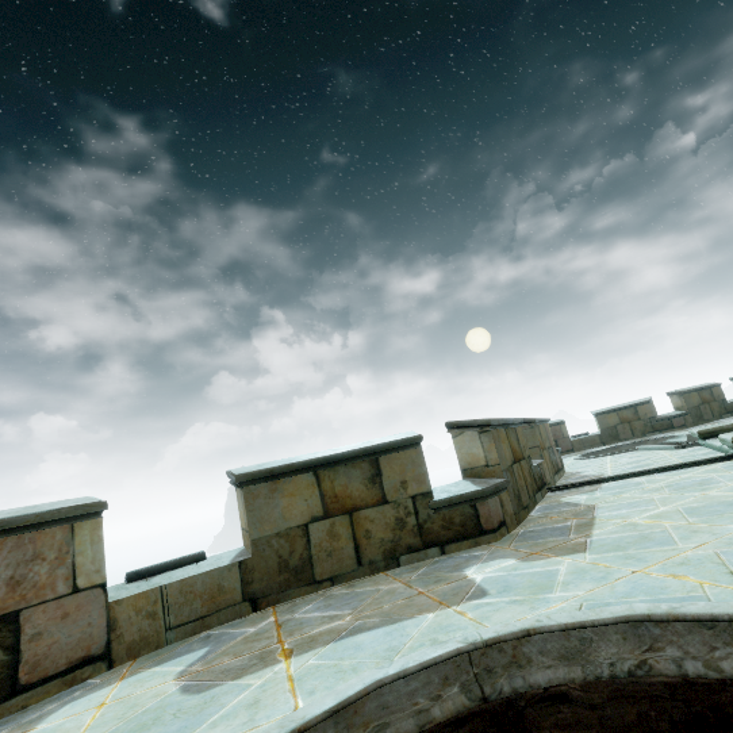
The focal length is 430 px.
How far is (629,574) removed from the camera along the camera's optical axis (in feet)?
9.97

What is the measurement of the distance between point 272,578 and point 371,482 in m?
1.48

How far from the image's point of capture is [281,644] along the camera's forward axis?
3.41 meters

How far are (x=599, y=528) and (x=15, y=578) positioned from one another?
5411mm

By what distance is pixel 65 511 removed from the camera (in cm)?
394

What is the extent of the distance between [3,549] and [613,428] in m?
19.7

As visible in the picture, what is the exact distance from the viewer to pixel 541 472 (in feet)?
26.9

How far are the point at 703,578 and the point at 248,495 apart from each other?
4.14m

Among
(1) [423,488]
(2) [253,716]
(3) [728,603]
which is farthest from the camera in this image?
(1) [423,488]

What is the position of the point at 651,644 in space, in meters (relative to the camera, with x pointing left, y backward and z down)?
(-1.51, -2.21, 1.48)

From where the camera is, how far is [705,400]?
56.2 feet

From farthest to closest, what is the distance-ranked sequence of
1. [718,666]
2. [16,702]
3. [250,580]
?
[250,580], [16,702], [718,666]

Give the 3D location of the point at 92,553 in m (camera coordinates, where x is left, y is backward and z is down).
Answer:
(2.47, -4.05, 1.71)

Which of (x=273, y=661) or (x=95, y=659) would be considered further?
(x=95, y=659)

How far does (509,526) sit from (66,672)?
4.65 meters

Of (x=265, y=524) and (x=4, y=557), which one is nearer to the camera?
(x=4, y=557)

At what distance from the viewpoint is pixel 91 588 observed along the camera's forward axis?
3955 mm

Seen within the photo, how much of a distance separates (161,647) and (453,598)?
2796 mm

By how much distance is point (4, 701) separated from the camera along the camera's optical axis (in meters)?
3.36

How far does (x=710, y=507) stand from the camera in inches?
167

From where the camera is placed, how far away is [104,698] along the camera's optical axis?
3212 mm

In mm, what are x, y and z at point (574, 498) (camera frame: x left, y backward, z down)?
(-3360, -6801, 2149)
